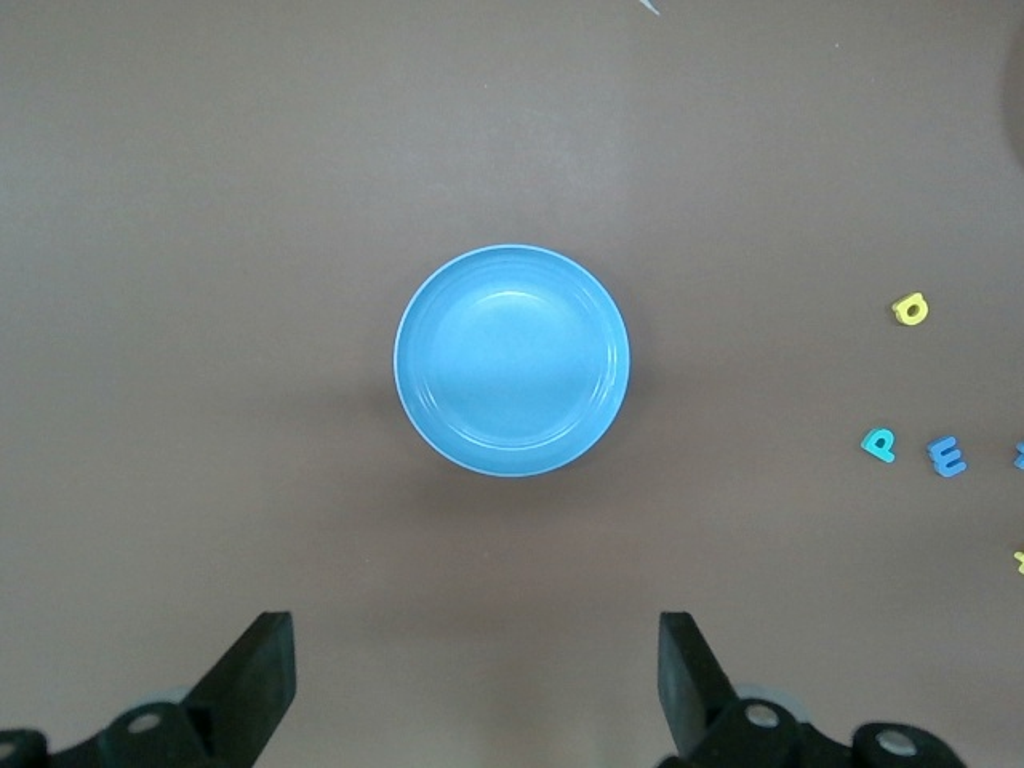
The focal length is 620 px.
[INFO] the blue plate at (509, 344) breadth: 0.20 metres
